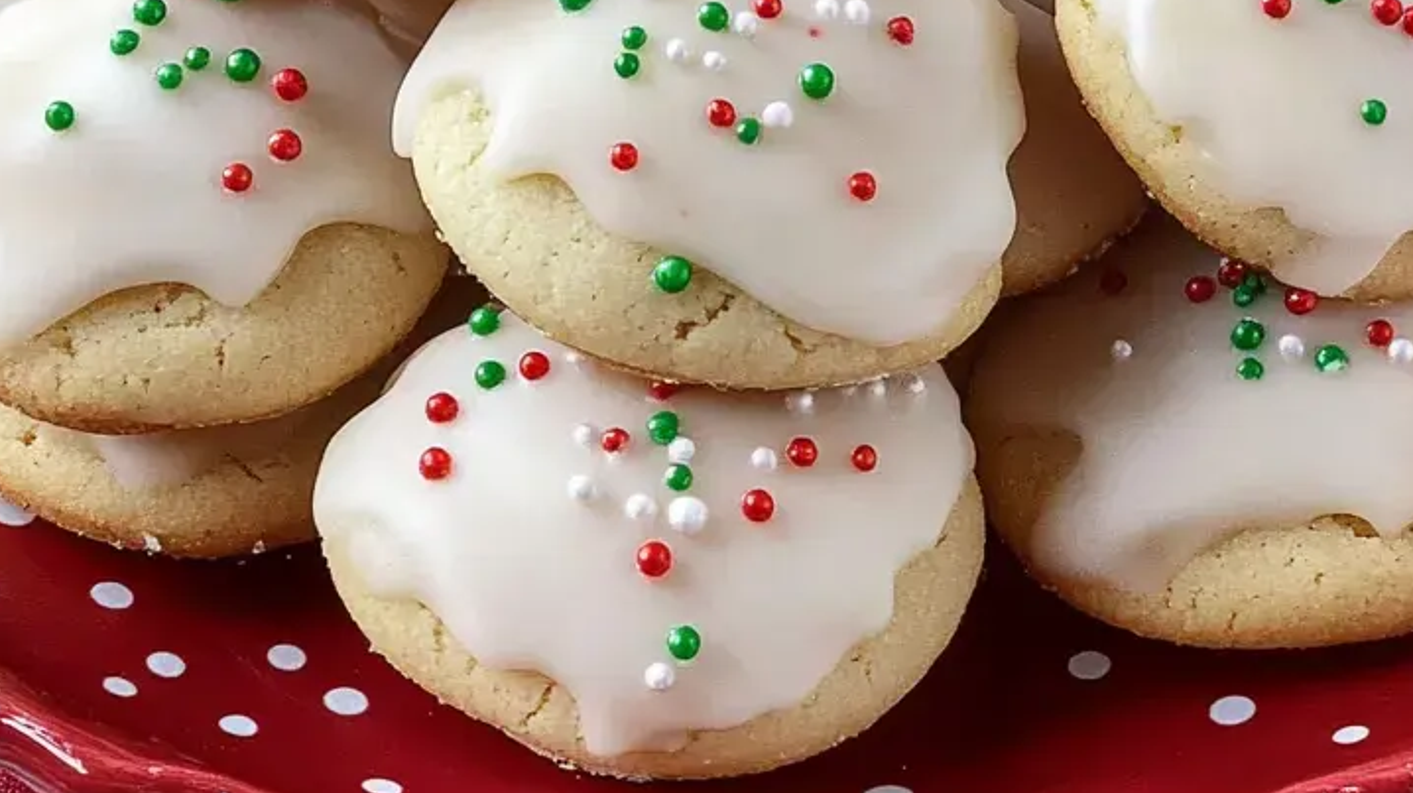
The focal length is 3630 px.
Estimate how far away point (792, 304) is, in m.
0.314
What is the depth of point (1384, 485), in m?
0.334
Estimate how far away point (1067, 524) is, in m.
0.339
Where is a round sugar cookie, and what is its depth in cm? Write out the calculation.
Position in the image: (652, 549)
Endpoints: (313, 508), (973, 581)
Apparent size = sqrt((973 - 313)**2 + (581 - 508)**2) = 664 px
Physical size ~ 5.9 cm
Distance from the camera = focal length * physical size / apparent size = 3630 * 5.9 / 664 = 32.3 cm
